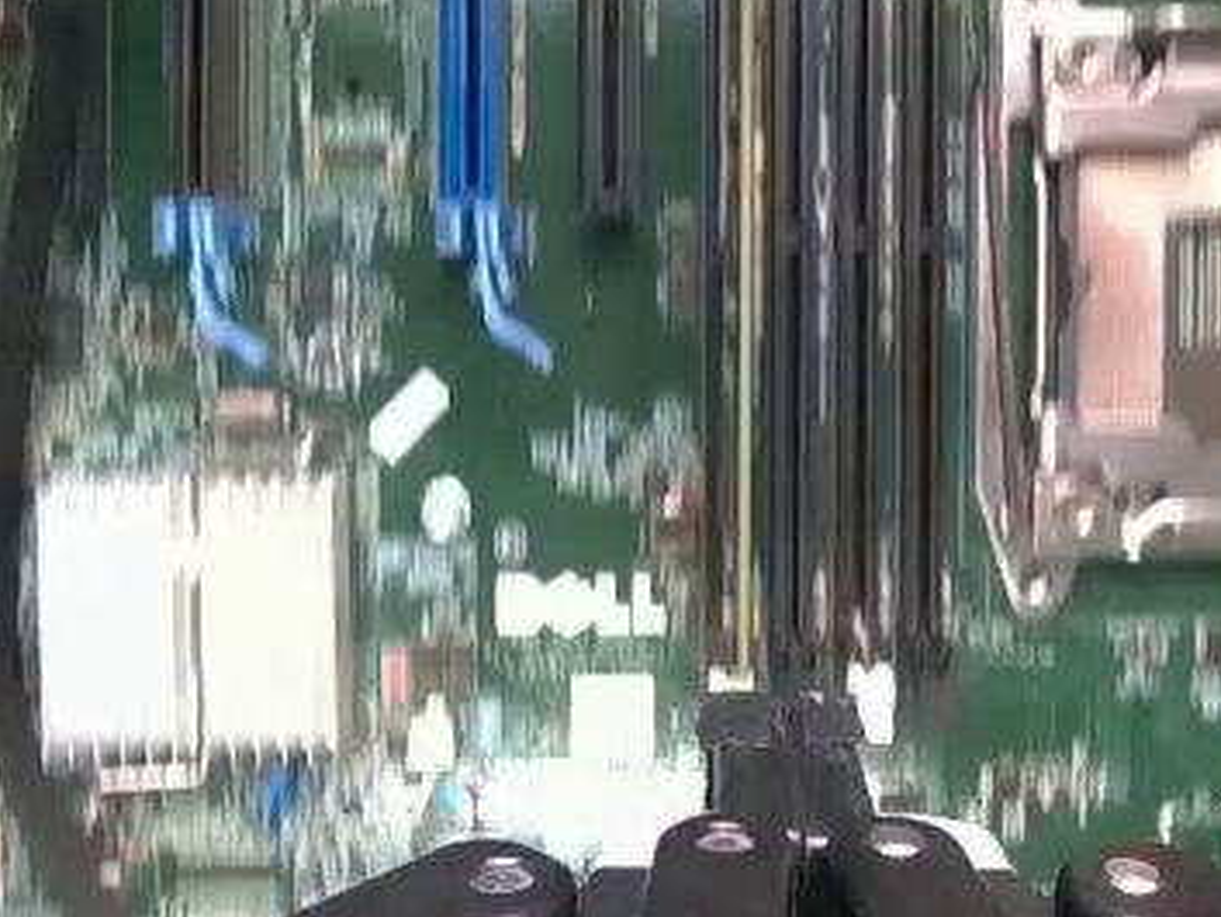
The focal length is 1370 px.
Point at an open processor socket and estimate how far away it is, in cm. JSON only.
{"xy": [1212, 282], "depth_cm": 21.5}
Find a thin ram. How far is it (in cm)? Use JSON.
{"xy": [731, 140], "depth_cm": 21.3}
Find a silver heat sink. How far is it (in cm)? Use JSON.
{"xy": [188, 610], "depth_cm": 20.3}
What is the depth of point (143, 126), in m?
0.21
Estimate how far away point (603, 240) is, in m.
0.21
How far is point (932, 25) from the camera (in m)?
0.21
